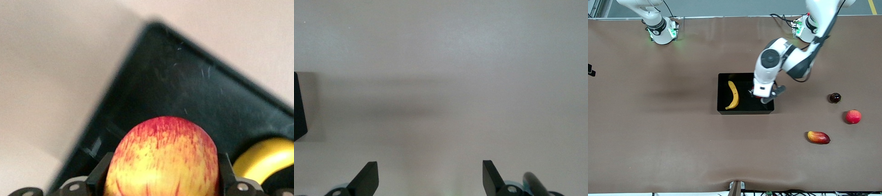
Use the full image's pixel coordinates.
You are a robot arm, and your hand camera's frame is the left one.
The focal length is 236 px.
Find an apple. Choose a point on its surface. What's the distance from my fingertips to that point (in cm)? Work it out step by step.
Where the fingertips would meet: pixel (166, 170), depth ≈ 16.4 cm
Apple: pixel (161, 167), depth ≈ 11.7 cm
Ahead = object depth - fingertip depth = 11.7 - 16.4 = -4.7 cm
Right of the fingertips ≈ 0.1 cm
Down from the fingertips ≈ -2.0 cm
Total distance = √(ahead² + right² + down²) = √((-4.7)² + 0.1² + (-2.0)²) = 5.1 cm
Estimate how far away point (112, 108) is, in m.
0.337
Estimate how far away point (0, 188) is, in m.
0.376
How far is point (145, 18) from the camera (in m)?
0.312
